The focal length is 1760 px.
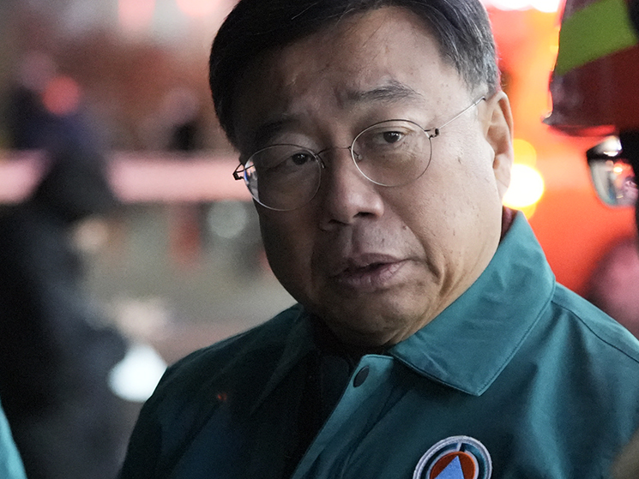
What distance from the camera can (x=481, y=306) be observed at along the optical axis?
226 centimetres

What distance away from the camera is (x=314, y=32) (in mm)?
2303

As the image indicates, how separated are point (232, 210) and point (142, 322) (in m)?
11.4

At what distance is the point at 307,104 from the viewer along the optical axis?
7.55ft

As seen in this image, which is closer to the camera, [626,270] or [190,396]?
[190,396]

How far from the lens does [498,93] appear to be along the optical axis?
2.51 meters

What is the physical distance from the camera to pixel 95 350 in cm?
558

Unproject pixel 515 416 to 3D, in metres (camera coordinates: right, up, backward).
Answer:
(0.24, -0.22, -2.13)

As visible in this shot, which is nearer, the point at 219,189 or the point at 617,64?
the point at 617,64

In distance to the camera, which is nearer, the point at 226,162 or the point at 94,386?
the point at 94,386

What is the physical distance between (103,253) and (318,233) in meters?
14.6

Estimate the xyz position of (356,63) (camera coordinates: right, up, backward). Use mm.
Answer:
(48, 229, -2302)

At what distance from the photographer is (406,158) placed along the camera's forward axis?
2323mm

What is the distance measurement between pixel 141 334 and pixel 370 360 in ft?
20.6

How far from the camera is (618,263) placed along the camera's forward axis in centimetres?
941

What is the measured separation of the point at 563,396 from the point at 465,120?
43cm

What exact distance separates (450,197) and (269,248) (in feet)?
0.85

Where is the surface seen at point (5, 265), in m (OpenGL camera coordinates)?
(-1.00, -0.08, -5.62)

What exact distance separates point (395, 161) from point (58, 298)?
3384 mm

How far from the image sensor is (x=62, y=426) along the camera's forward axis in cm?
549

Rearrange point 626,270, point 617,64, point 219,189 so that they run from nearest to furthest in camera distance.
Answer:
point 617,64 < point 626,270 < point 219,189

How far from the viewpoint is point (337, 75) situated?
2302 mm

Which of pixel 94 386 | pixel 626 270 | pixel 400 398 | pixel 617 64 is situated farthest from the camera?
pixel 626 270
